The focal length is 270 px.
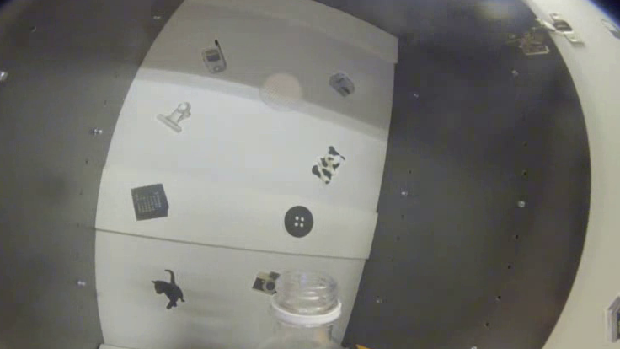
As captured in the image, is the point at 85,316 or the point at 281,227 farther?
the point at 281,227

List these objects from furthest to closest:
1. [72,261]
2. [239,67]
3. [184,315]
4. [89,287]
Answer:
[239,67] > [184,315] > [89,287] > [72,261]

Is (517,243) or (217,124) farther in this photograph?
(217,124)

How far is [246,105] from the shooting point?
34.7cm

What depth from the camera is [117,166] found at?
0.868 feet

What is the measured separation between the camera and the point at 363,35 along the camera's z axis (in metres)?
0.459

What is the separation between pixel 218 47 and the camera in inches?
13.20

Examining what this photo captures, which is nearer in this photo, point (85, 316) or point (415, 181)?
point (85, 316)

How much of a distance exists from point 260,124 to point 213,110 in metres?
0.066

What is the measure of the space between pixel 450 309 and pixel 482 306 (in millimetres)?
44

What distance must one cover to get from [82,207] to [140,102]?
0.163 meters

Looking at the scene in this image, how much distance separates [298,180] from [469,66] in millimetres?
318

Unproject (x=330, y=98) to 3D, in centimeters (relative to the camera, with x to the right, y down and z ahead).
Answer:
(3.3, -13.7, 40.8)

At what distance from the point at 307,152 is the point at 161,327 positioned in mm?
344

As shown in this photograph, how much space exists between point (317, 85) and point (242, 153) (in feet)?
0.564

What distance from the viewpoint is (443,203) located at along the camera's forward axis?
0.309 metres

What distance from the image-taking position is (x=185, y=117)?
0.310 meters

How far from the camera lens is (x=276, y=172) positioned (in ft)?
1.171

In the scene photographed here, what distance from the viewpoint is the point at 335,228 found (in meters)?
0.388

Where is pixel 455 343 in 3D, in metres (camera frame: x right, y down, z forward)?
(0.171, 0.205, 0.213)

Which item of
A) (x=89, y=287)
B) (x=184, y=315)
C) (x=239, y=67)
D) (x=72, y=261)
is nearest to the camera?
(x=72, y=261)

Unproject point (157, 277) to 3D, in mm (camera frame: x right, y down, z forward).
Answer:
(-190, 138, 271)

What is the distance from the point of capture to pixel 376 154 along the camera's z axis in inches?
17.10
